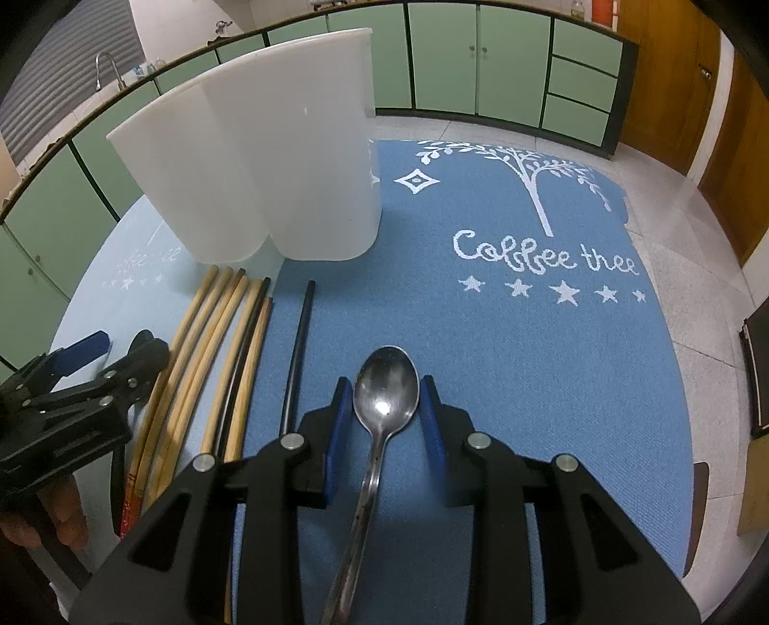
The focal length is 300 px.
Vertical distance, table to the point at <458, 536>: 0 mm.
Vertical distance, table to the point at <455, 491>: 47 mm.
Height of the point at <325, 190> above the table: 50 mm.
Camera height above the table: 125 mm.
